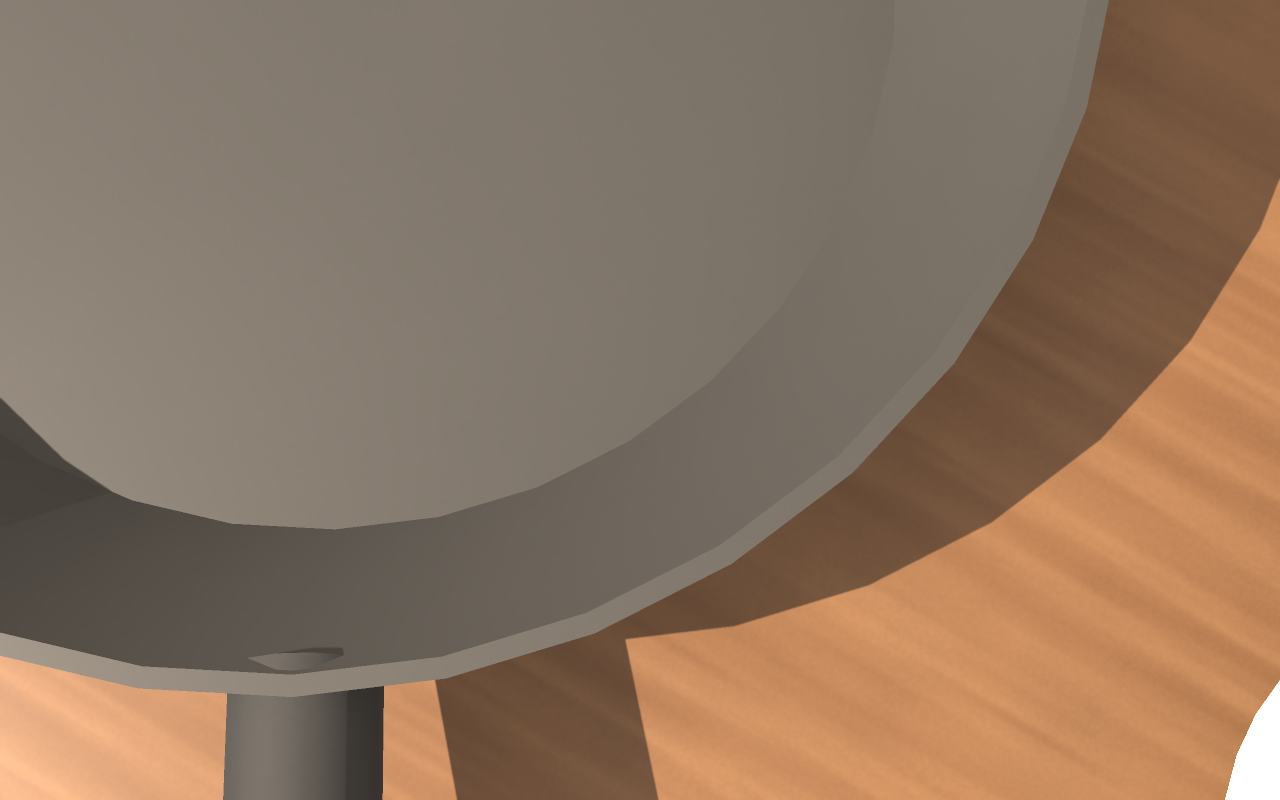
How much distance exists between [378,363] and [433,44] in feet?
0.175

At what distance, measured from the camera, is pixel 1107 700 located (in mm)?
324

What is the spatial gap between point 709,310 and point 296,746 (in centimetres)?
9.9

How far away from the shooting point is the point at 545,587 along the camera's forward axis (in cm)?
29.2

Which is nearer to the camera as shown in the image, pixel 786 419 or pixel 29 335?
pixel 786 419

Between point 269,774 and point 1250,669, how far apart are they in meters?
0.153

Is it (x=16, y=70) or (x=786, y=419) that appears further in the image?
(x=16, y=70)

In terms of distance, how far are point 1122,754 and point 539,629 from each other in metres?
0.101

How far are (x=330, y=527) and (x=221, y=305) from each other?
0.131ft

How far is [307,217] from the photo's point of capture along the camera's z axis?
1.093 feet

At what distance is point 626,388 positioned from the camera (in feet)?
1.078

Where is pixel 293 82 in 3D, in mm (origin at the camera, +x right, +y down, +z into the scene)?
(-56, -52, 337)

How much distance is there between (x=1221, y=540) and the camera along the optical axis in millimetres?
329

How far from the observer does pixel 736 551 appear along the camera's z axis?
283mm

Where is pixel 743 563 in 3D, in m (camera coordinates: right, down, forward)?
(0.016, 0.026, 0.328)

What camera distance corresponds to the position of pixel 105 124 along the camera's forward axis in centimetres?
33.6

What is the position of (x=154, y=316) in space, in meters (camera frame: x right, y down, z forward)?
(-0.077, -0.013, 0.331)

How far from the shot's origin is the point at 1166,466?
33.1 cm

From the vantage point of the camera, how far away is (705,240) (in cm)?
33.3

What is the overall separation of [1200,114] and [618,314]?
0.101 m
